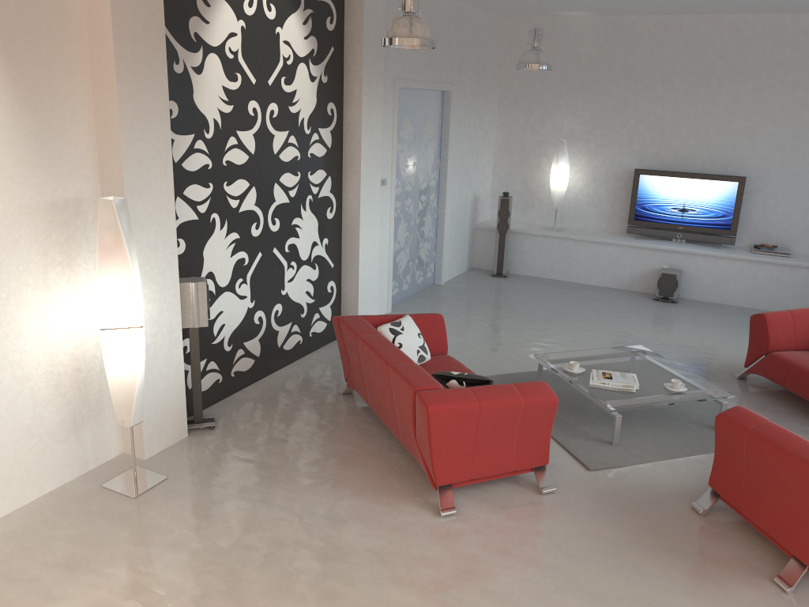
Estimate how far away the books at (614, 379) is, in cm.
549.2
